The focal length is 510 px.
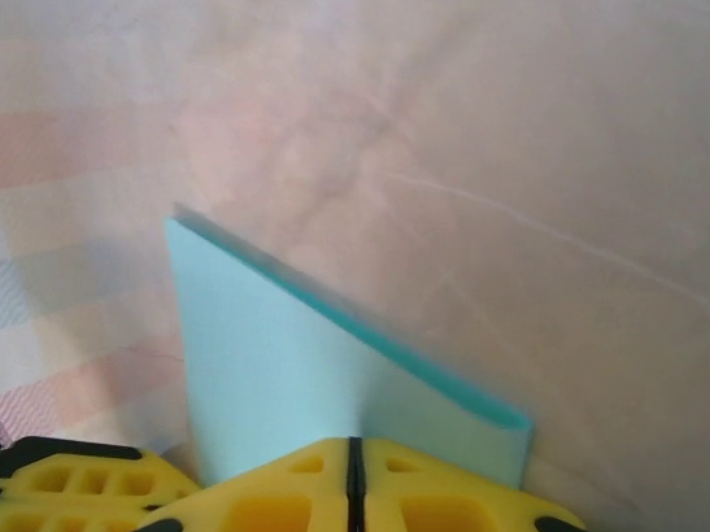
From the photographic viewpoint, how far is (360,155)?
0.243 feet

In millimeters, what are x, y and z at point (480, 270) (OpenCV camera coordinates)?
(16, 1, 65)

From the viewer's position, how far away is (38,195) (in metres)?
0.205

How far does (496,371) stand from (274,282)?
0.048 m

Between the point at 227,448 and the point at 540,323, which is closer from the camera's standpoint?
the point at 540,323

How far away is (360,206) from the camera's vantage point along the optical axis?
0.252 feet

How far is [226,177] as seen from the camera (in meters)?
0.101

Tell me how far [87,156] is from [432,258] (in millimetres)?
127

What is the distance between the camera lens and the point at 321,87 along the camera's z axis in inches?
2.99

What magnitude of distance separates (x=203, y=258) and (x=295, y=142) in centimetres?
4.6

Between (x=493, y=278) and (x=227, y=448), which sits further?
(x=227, y=448)

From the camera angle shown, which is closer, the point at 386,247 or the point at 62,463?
the point at 386,247

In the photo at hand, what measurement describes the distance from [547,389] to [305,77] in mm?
56

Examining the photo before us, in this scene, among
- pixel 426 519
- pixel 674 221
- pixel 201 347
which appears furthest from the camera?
pixel 201 347

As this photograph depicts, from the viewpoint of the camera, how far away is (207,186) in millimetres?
107

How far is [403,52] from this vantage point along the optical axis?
6.4 cm

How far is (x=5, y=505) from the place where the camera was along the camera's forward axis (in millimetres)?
136

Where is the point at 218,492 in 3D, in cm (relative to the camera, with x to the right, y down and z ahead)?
(-1.9, 3.1, 6.9)

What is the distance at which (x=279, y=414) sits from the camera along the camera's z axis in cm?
11.1

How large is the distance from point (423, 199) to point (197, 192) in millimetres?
61

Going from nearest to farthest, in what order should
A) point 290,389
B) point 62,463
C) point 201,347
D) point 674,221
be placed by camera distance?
point 674,221, point 290,389, point 201,347, point 62,463

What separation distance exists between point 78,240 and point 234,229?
0.109m

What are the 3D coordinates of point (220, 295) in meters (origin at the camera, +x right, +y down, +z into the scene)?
(-0.031, 0.007, 0.116)
